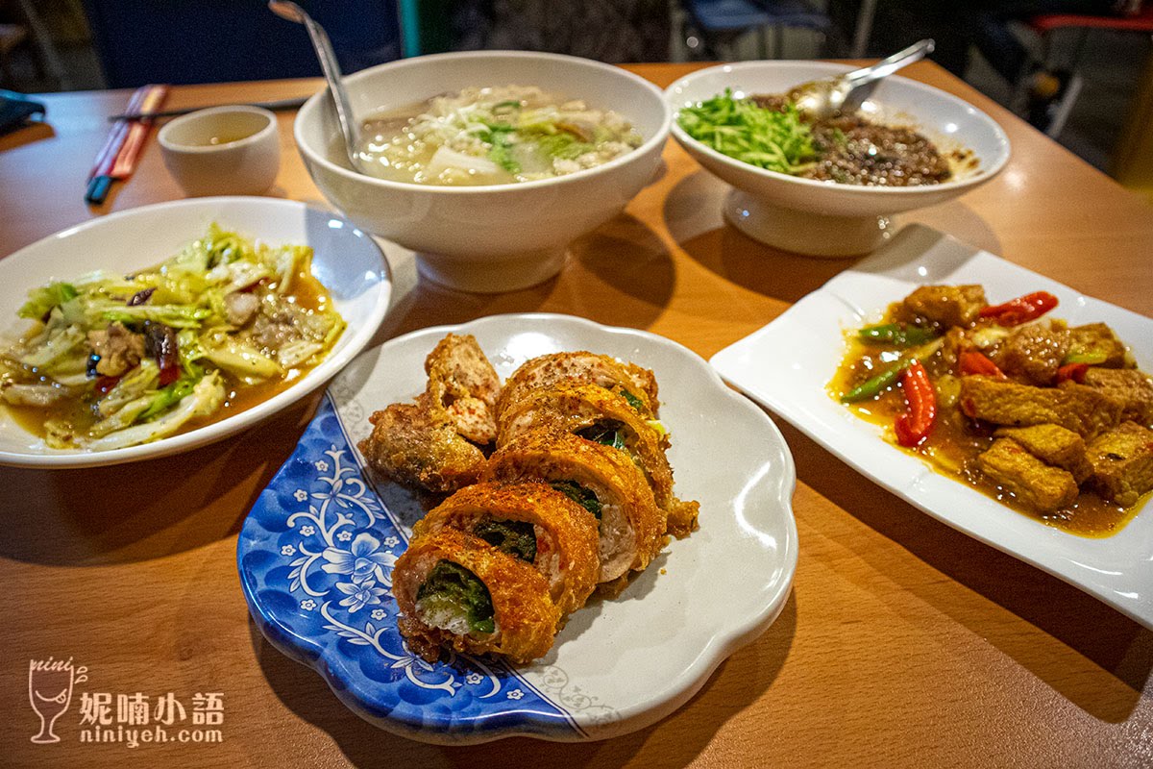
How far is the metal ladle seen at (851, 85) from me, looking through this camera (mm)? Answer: approximately 613 mm
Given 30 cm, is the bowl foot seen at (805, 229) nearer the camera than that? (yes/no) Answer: no
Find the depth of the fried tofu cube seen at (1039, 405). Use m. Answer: approximately 0.373 m
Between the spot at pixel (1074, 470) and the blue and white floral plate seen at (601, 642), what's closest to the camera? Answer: the blue and white floral plate seen at (601, 642)
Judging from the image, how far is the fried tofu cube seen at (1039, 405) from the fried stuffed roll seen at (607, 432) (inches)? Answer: approximately 8.0 in
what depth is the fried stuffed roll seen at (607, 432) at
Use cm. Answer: approximately 32.6 cm
